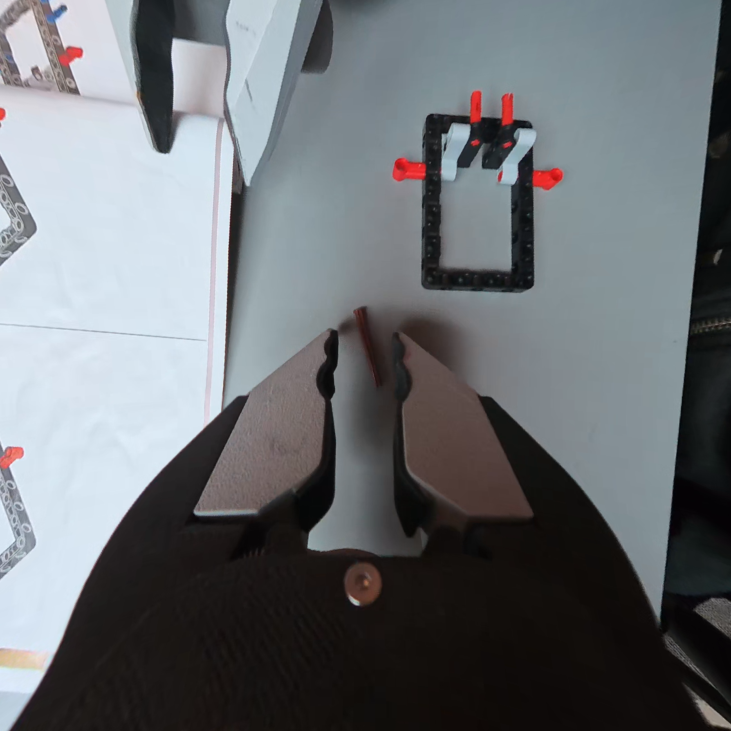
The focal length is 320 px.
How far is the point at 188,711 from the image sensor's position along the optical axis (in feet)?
0.13

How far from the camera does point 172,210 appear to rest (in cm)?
13.7

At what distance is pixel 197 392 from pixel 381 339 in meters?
0.09

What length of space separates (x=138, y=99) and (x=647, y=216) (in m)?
0.24

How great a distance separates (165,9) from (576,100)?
19.7cm

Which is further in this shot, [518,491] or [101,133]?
[101,133]

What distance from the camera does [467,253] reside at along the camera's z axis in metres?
0.16

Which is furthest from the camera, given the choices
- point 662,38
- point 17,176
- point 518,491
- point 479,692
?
point 662,38

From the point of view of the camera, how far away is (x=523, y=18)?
17.1cm

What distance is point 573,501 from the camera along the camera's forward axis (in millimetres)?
66

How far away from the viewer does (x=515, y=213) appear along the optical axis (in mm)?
163

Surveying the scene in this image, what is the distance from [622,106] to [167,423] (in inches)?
11.43

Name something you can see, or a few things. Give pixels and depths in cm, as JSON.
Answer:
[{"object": "brown axle", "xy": [368, 348], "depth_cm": 15.5}]

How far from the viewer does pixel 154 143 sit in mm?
129

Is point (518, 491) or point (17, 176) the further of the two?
point (17, 176)

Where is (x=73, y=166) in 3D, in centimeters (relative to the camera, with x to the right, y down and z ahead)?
(-10.9, -7.4, 11.8)

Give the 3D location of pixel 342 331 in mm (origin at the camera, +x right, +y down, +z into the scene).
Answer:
(-11, -17, 158)

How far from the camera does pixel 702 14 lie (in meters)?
0.18
